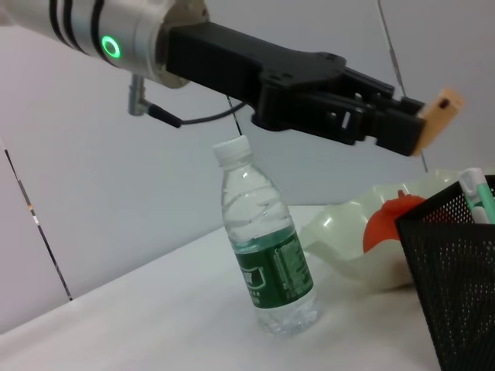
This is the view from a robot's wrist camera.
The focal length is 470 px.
The bottle length?
18.3cm

More than 10cm wide: is that true of the bottle? Yes or no?
No

